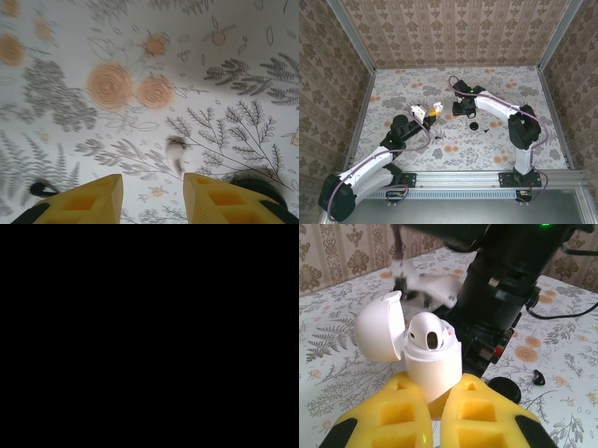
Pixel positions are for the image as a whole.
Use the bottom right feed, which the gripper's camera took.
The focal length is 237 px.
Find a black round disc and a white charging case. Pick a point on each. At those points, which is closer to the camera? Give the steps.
Black round disc: at (506, 389), depth ~ 33.3 cm
White charging case: at (432, 366), depth ~ 7.5 cm
Depths: 7.5 < 33.3
Answer: white charging case
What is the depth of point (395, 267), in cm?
22.8
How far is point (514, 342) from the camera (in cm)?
44.4
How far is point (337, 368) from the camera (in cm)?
37.5
